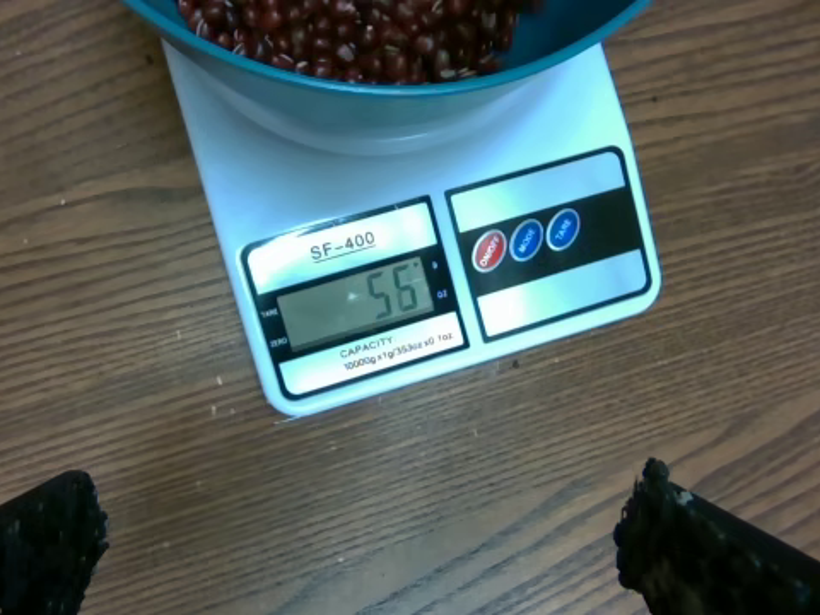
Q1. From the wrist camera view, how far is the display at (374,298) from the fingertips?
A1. I'd put it at 0.106m.

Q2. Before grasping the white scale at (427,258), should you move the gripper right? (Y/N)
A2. Y.

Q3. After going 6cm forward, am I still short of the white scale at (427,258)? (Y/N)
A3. Y.

